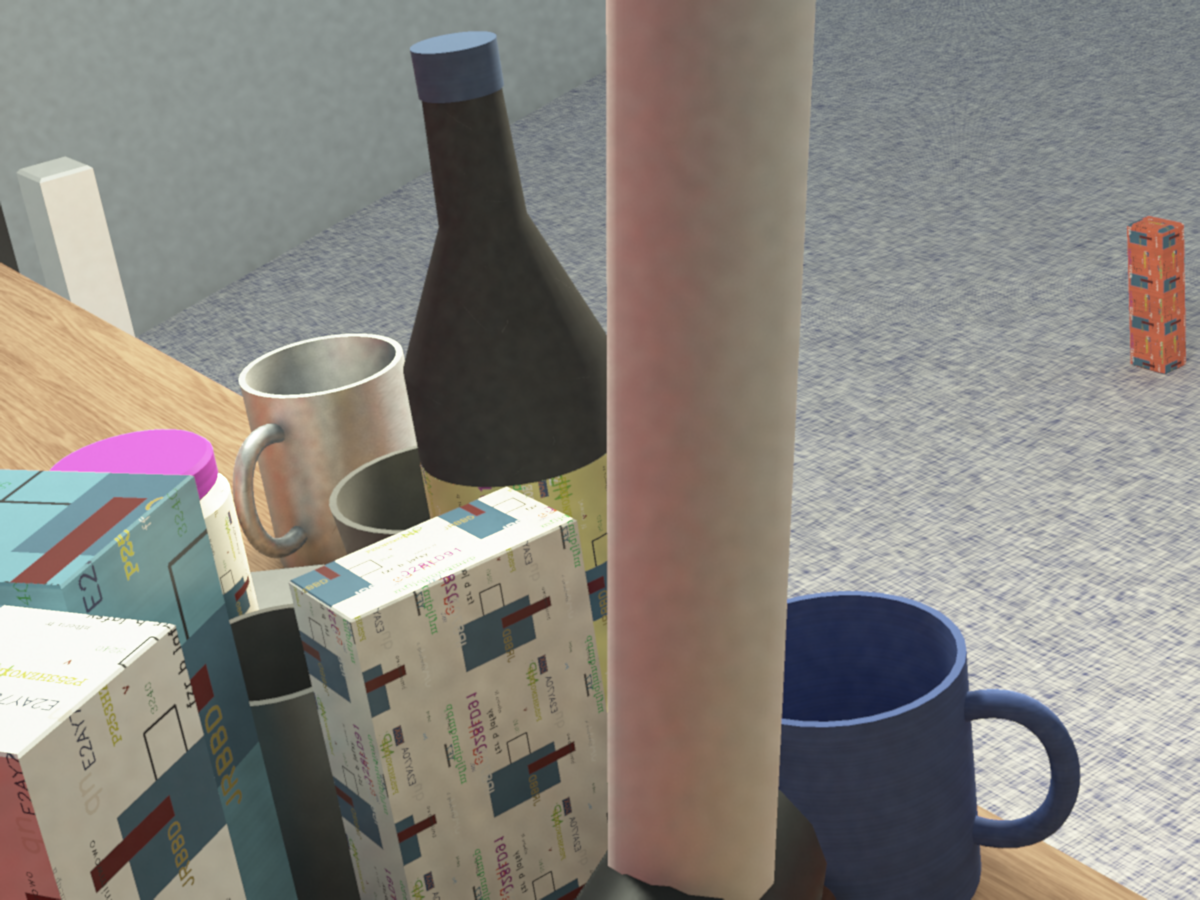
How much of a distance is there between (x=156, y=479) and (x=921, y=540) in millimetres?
2251

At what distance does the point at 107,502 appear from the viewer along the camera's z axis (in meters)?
0.571

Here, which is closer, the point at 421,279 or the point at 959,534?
the point at 959,534

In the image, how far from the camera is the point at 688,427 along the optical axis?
40.8cm

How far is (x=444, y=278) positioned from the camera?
679mm

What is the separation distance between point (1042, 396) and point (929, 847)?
2.577 metres

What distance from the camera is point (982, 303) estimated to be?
3.564 meters

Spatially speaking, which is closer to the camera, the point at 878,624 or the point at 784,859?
the point at 784,859

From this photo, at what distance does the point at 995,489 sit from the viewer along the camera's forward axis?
2.865 metres

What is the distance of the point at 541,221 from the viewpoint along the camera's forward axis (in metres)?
4.412

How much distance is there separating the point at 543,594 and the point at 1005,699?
160 millimetres

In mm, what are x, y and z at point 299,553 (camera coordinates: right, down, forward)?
(-152, 52, 978)

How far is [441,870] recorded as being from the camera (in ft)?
2.078

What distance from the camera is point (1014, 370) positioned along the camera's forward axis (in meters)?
3.260

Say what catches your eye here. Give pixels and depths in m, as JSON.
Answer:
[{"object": "mug", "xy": [315, 437], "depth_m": 0.944}]

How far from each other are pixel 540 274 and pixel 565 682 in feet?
0.472

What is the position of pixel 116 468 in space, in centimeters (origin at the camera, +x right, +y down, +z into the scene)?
(-19.7, 0.8, 78.6)

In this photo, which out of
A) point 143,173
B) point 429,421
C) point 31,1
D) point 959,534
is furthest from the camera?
point 143,173
